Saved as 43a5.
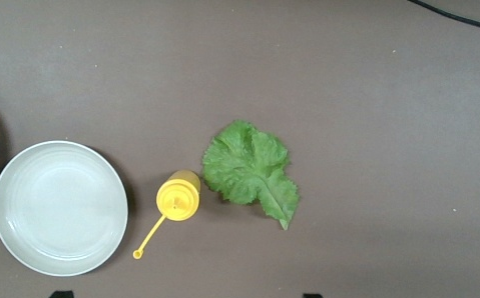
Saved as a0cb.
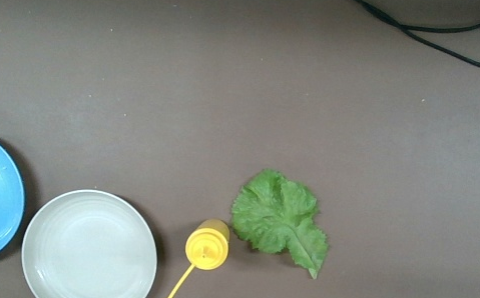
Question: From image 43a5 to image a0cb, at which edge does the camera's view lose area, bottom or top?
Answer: bottom

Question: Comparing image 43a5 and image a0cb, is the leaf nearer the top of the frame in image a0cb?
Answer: no

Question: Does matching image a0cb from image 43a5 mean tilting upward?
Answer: yes

